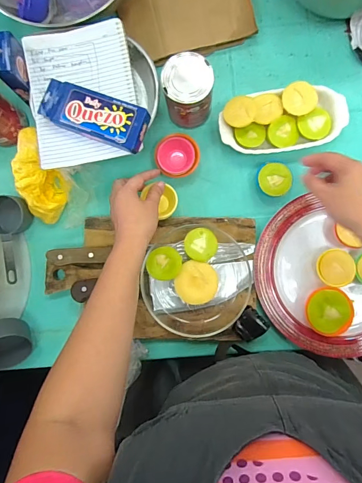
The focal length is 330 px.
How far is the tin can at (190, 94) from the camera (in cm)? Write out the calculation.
Edge pixels: (187, 51), (187, 129)
True span ≈ 11.6 cm
Span in the image = 129 − 51 = 78 px
Depth = focal length × true span / span in the image = 330 × 11.6 / 78 = 49.1 cm
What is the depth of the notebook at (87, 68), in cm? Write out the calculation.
Edge pixels: (71, 30), (94, 162)
True span ≈ 19.5 cm
Span in the image = √((94 − 71)² + (162 − 30)²) = 134 px
Depth = focal length × true span / span in the image = 330 × 19.5 / 134 = 48.0 cm
